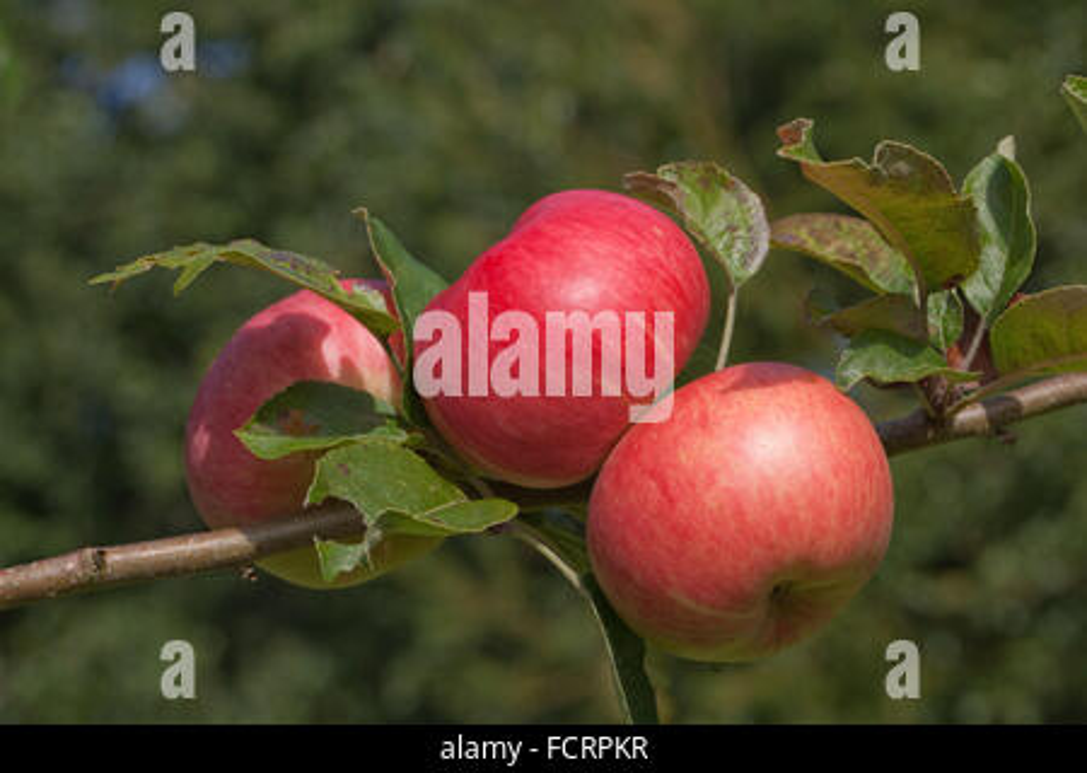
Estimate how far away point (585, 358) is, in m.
1.37
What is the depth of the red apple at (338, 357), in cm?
142.6
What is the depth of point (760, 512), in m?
1.36
